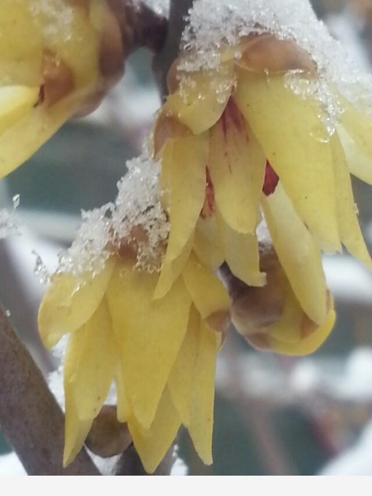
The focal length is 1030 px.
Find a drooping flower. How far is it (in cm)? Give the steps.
Pixel: (136, 332)
Opposite edges: (129, 174), (154, 467)
Size in the image = sqrt((154 - 129)^2 + (467 - 174)^2) = 294 px
True size ≈ 2.2 cm
Depth = focal length * true size / size in the image = 1030 * 2.2 / 294 = 7.7 cm
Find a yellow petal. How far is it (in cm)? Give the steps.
Pixel: (293, 149)
Opposite edges: (246, 71), (340, 249)
Size in the image = sqrt((340 - 246)^2 + (249 - 71)^2) = 201 px
True size ≈ 1.4 cm
Depth = focal length * true size / size in the image = 1030 * 1.4 / 201 = 7.2 cm
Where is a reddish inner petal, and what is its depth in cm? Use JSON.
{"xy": [208, 197], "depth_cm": 7.4}
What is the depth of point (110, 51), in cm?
7.3
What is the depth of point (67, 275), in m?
0.077
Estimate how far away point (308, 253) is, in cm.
7.7
